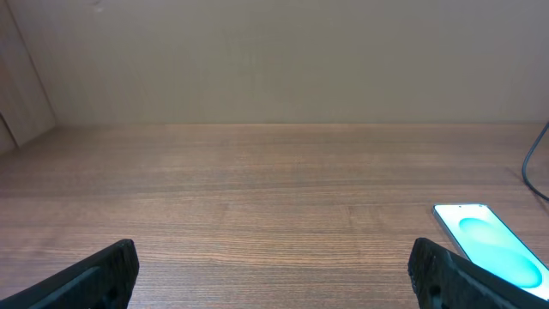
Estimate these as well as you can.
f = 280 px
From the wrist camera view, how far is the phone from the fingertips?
The gap between the jaw tips and the phone is about 13.0 inches.
